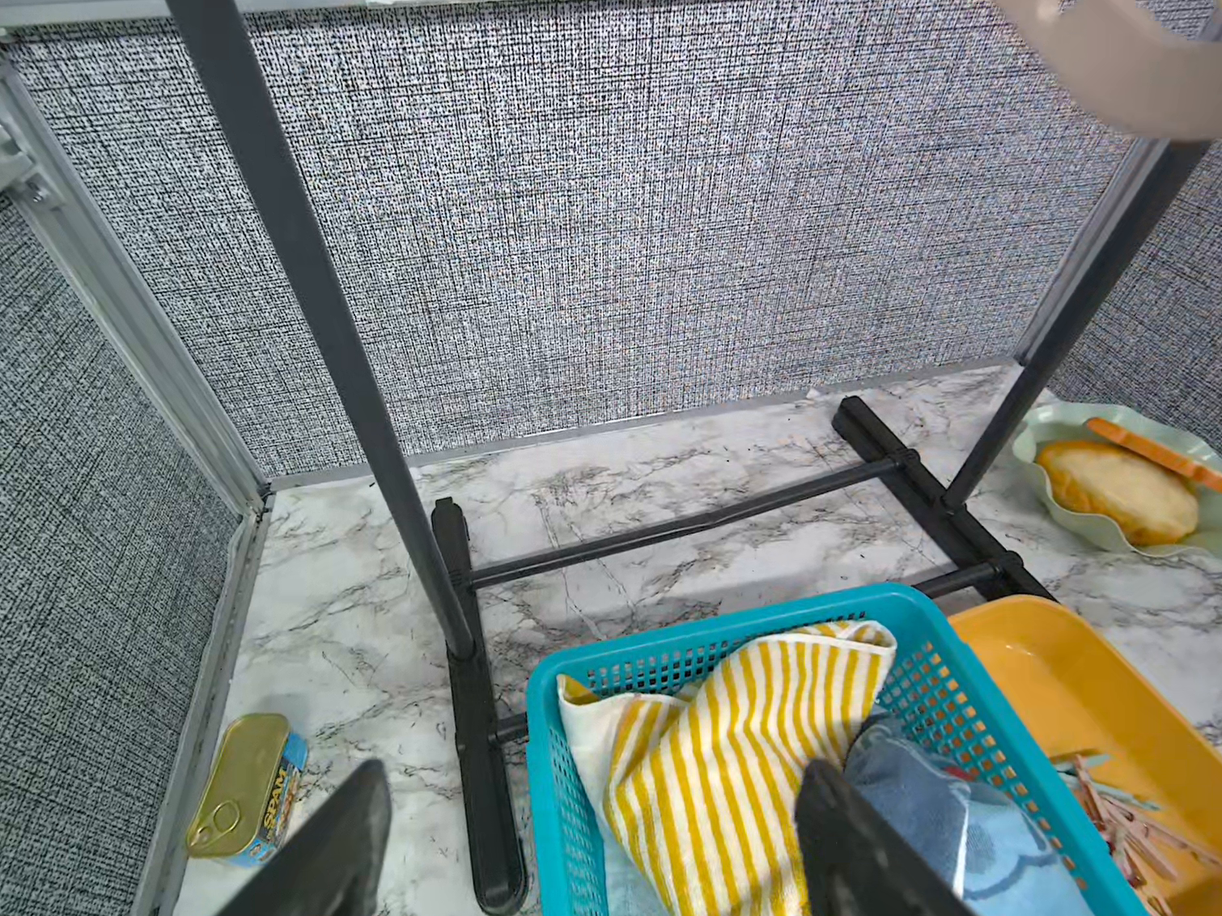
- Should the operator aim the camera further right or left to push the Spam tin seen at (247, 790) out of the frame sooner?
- right
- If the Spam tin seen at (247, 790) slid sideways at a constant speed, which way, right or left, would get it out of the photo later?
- right
